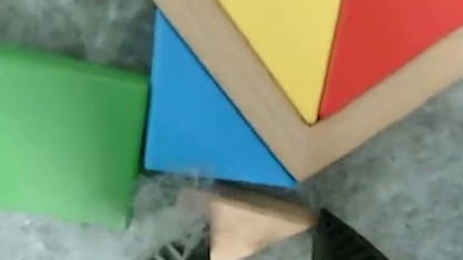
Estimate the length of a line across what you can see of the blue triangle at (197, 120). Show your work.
Physical size: about 2.2 cm
Edge pixels: (143, 164), (227, 96)
Size in the image = sqrt((227 - 143)^2 + (164 - 96)^2) = 108 px
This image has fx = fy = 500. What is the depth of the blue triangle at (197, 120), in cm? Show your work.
Depth = focal length * physical size / size in the image = 500 * 2.2 / 108 = 10.2 cm
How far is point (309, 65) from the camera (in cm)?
9.4
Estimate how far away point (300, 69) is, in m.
0.095
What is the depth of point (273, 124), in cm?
10.0
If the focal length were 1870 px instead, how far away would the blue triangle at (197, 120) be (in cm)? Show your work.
Depth = focal length * physical size / size in the image = 1870 * 2.2 / 108 = 38.1 cm
